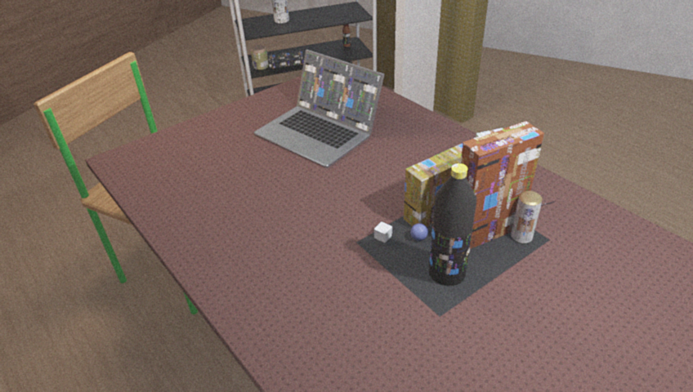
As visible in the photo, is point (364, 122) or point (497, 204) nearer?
point (497, 204)

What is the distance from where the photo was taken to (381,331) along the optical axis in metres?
1.155

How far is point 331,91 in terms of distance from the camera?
71.06 inches

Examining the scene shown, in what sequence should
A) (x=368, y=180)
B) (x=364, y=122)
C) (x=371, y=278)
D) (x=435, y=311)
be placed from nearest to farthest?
1. (x=435, y=311)
2. (x=371, y=278)
3. (x=368, y=180)
4. (x=364, y=122)

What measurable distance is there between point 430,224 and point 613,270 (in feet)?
1.475

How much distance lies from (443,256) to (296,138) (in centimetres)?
74.8

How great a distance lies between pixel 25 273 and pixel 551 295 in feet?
7.008

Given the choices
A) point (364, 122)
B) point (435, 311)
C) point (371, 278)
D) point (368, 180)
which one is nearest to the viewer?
point (435, 311)

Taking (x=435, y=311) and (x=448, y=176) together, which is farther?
(x=448, y=176)

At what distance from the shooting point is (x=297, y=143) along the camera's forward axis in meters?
1.722

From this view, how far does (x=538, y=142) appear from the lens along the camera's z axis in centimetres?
121.7

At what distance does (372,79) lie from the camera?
1.697 meters

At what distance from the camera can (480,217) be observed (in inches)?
50.37

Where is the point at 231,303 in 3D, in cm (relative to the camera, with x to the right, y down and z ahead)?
(-26.6, 24.9, 123.1)

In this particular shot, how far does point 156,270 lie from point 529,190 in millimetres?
1620

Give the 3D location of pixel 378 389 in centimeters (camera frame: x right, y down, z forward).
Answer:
(6.4, 38.3, 104.7)

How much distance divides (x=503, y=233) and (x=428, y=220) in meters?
0.194

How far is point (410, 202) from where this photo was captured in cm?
136.9

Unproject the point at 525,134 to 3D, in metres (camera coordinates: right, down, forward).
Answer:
(0.406, -0.140, 1.205)

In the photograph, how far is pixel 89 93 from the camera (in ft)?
6.031

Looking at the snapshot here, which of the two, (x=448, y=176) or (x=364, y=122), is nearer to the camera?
(x=448, y=176)

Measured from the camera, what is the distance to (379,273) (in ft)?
4.213

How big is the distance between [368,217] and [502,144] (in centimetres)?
42.7
